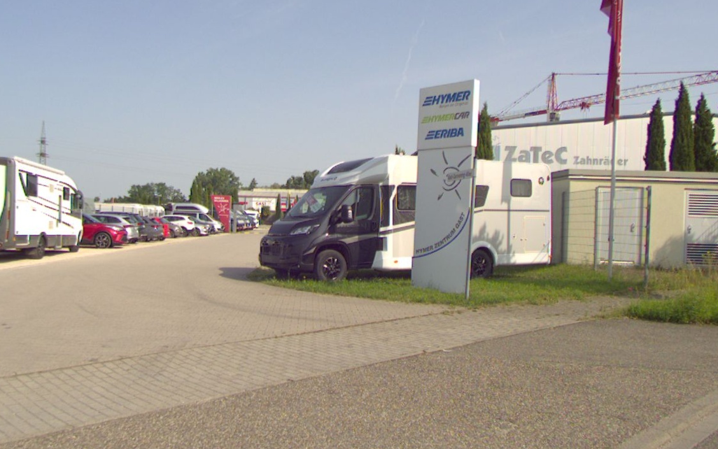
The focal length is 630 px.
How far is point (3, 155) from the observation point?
16.0 m

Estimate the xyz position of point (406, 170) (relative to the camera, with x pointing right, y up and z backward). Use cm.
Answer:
(98, 112, -1393)

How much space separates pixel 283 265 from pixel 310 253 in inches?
27.3

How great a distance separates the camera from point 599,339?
8.11 m

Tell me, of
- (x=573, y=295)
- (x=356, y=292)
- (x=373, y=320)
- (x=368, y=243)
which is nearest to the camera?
(x=373, y=320)

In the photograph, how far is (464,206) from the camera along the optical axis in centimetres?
1254

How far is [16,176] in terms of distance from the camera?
16330 millimetres

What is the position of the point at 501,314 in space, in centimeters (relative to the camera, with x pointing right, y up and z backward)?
(208, -128, -977)

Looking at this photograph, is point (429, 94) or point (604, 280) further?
point (604, 280)

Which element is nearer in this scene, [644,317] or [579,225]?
[644,317]

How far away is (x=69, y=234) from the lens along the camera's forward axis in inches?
826

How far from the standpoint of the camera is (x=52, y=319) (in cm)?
752

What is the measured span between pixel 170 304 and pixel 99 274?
4.66 metres

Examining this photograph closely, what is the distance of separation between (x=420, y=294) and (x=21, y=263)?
1110 cm

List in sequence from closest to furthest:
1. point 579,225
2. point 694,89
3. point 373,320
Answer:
point 373,320 → point 579,225 → point 694,89

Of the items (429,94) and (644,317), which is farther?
(429,94)

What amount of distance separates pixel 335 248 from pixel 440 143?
9.50 feet

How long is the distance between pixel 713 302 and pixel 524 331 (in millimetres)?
4118

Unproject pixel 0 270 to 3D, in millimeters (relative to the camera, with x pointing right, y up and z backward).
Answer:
(-8203, -1025, -13510)

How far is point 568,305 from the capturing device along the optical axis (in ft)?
36.0

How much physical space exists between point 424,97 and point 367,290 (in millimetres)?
4253

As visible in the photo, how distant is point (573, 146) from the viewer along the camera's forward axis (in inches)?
1866

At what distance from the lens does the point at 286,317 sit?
332 inches
